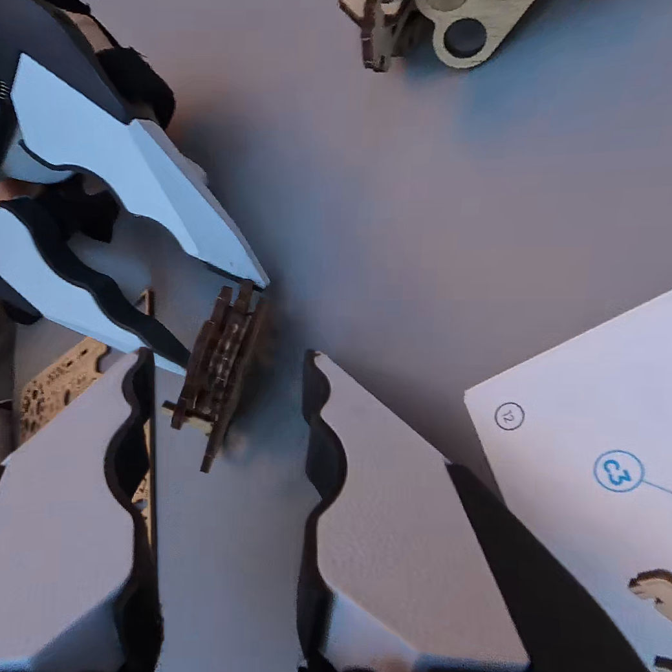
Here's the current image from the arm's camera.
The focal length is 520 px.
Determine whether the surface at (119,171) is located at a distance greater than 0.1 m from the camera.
Yes.
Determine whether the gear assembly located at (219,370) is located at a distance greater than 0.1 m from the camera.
Yes.
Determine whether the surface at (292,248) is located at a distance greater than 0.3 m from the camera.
No.
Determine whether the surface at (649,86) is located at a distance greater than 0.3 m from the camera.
No.
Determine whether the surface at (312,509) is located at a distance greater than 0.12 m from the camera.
Yes.
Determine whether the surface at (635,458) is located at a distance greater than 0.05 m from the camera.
Yes.
